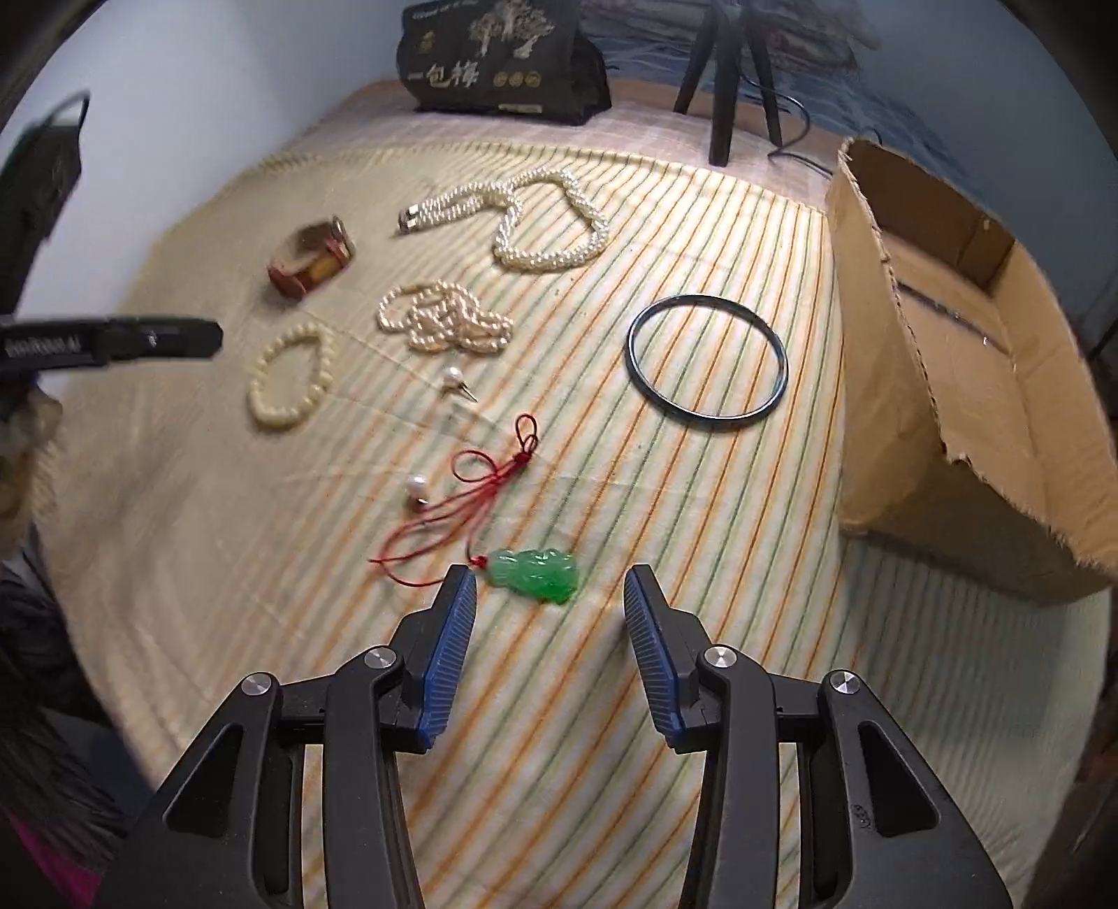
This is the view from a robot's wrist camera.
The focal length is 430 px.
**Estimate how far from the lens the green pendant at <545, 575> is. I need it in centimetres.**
13.5

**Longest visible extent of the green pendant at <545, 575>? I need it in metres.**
0.030

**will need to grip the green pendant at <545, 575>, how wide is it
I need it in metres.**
0.015

